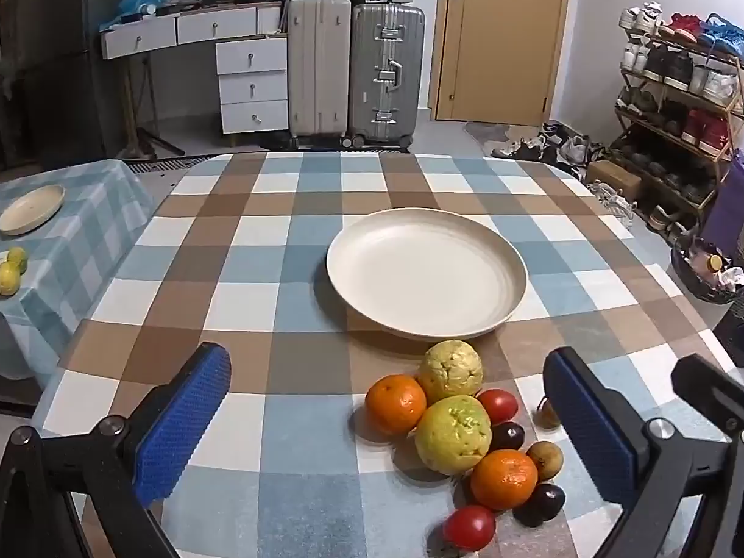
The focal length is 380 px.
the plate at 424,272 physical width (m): 0.226
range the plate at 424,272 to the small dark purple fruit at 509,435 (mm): 227
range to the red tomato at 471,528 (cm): 18.3
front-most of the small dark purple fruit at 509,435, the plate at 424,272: small dark purple fruit
